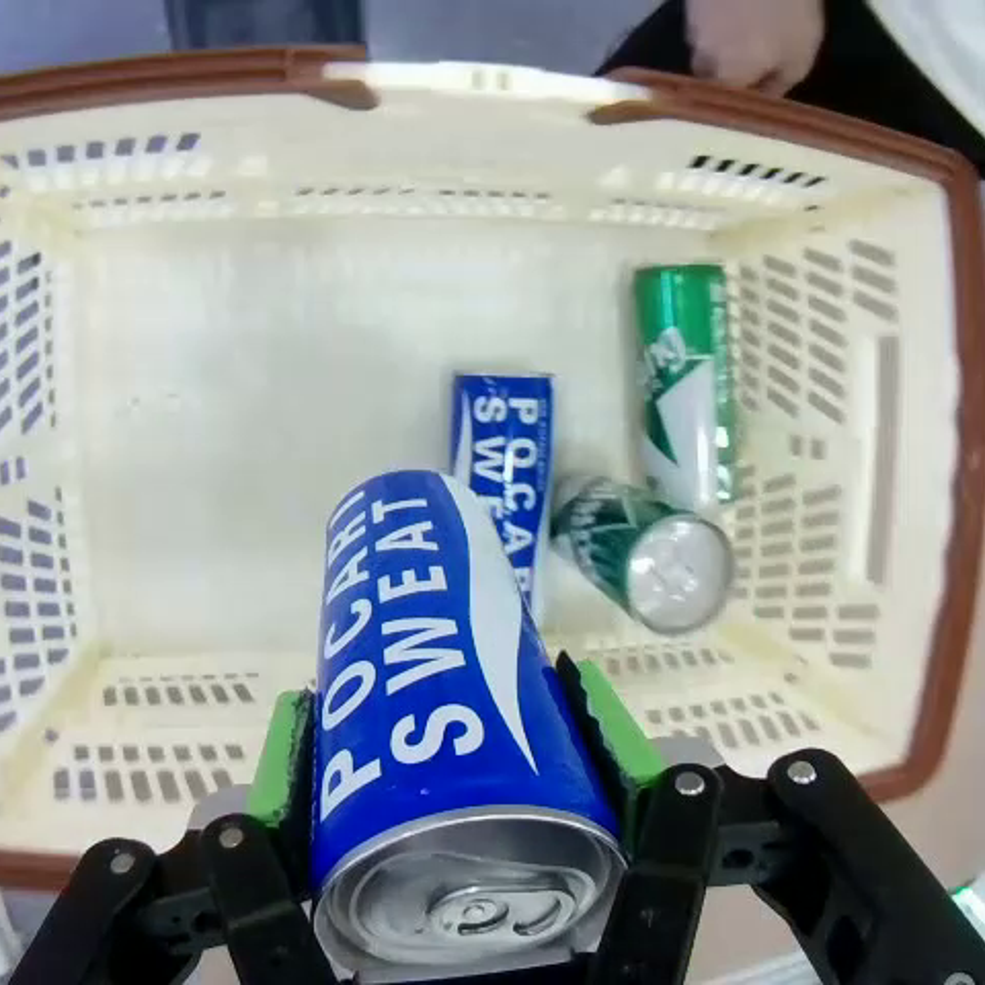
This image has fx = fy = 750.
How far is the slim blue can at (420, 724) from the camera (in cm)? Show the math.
True size ≈ 4.3 cm
Edge pixels: (315, 737), (567, 707)
Size in pixels = √((567 - 315)² + (737 - 707)²) = 254 px
Depth = focal length × true size / size in pixels = 750 × 4.3 / 254 = 12.7 cm
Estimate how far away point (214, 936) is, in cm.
9.5
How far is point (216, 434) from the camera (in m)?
0.39
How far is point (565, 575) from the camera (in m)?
0.42
